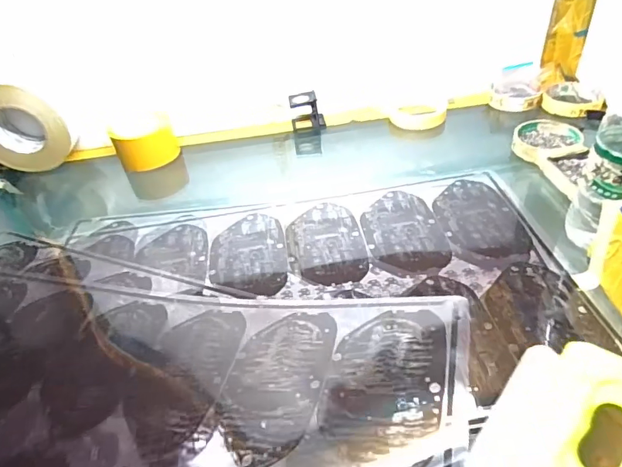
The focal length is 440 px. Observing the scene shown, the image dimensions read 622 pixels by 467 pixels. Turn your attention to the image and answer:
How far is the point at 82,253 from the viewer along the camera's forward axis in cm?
54.5

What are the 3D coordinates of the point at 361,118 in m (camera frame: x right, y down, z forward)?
(0.085, -0.195, 0.753)

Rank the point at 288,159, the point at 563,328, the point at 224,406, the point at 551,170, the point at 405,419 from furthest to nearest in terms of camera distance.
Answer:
the point at 288,159
the point at 551,170
the point at 563,328
the point at 224,406
the point at 405,419

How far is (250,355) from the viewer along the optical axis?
0.386 meters

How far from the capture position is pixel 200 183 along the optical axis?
847mm

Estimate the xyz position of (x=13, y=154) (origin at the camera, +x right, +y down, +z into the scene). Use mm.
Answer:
(-462, -123, 690)

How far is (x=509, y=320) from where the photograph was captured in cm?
41.0

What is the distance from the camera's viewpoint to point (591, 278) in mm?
437

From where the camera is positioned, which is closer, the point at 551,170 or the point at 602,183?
the point at 602,183

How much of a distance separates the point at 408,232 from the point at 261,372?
24.5cm

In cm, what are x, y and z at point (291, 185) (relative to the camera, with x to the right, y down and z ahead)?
(-4.2, -10.1, 93.0)

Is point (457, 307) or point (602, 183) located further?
point (602, 183)

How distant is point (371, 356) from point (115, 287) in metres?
0.310

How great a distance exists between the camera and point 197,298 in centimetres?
46.7

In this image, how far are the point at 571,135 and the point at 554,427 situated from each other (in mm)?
507

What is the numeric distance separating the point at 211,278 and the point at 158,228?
0.434 feet

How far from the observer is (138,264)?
1.705 ft

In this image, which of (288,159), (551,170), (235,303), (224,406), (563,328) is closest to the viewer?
(224,406)

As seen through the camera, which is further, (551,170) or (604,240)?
(551,170)

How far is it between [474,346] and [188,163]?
0.602 meters

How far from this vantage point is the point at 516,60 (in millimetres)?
787

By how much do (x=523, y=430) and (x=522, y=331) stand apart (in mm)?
166

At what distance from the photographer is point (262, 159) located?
34.42 inches
